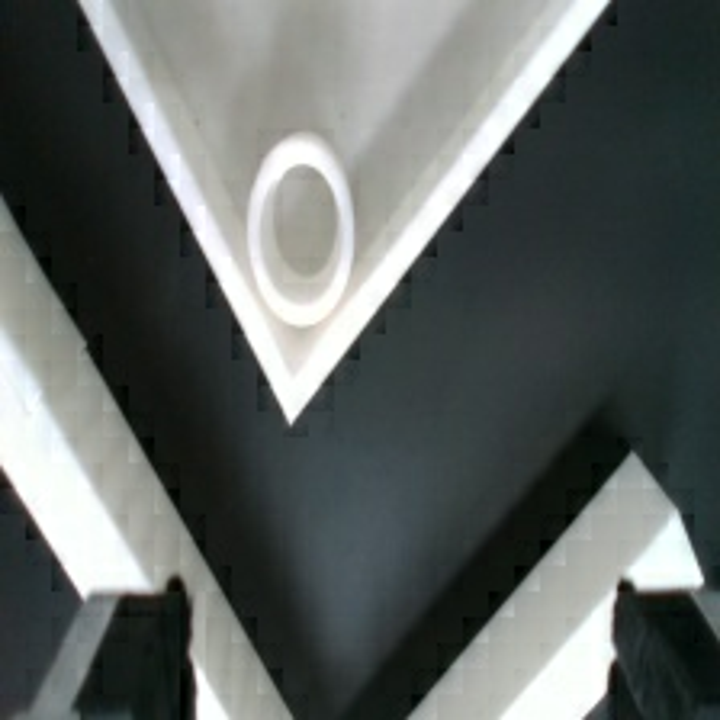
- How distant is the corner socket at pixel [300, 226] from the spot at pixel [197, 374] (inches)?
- About 2.0 inches
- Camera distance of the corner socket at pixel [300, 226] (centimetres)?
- About 15.9 centimetres
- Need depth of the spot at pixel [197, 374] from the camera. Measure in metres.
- About 0.179 metres
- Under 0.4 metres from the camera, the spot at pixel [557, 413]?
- Yes
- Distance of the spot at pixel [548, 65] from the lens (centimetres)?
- About 12.5 centimetres
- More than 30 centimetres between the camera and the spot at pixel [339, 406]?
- No
